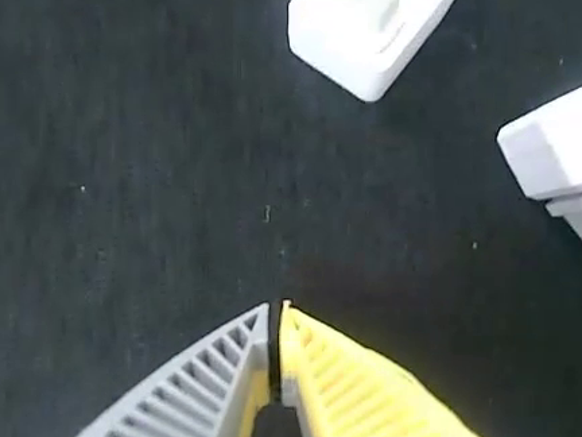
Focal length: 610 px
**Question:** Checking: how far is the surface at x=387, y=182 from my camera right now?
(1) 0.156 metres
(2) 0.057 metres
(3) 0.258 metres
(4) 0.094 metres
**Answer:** 1

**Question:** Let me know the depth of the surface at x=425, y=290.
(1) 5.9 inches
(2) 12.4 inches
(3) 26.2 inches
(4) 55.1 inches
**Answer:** 1

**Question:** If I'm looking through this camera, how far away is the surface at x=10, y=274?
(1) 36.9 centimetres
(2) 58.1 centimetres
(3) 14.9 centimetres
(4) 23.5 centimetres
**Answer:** 3

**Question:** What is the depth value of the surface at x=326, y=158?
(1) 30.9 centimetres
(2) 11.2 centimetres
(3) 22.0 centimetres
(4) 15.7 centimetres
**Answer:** 4

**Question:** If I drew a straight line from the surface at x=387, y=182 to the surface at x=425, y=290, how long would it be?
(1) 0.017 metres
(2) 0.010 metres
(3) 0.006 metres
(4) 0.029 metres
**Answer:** 4

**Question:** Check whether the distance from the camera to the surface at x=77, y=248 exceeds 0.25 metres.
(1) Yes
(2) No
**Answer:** 2

